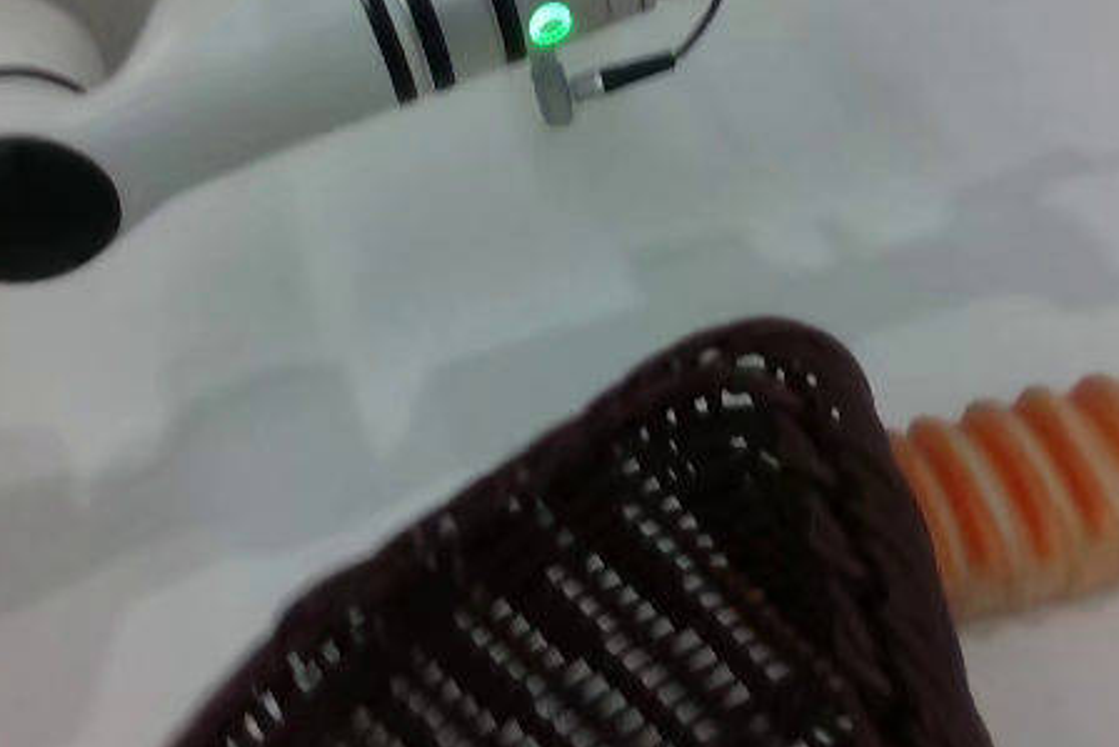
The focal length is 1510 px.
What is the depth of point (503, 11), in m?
0.454
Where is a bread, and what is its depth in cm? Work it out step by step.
Location: (1050, 495)
Endpoints: (1038, 390), (1096, 587)
Size in pixels = sqrt((1096 - 1038)**2 + (587 - 390)**2) = 205 px
Physical size ~ 6.2 cm
Distance from the camera = focal length * physical size / size in pixels = 1510 * 6.2 / 205 = 45.7 cm
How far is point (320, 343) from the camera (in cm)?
64.7
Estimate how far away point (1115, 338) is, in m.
0.573
